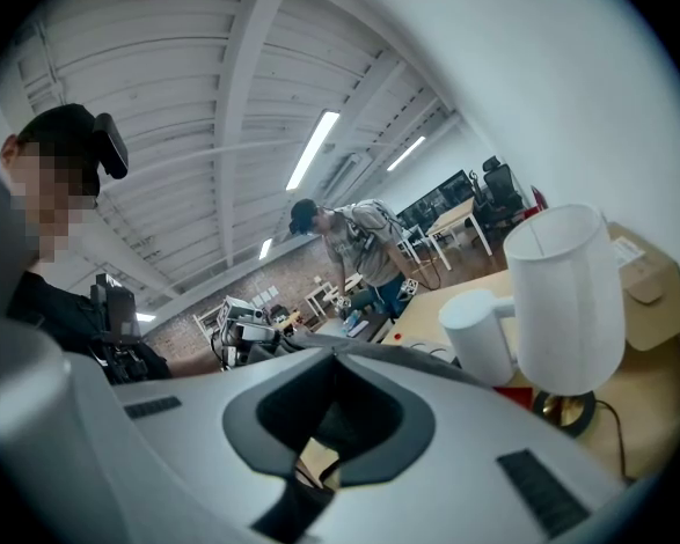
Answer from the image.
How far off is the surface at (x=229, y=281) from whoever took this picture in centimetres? 367 cm
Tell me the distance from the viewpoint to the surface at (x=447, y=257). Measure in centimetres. 298 cm
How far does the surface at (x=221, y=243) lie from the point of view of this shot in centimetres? 295 cm
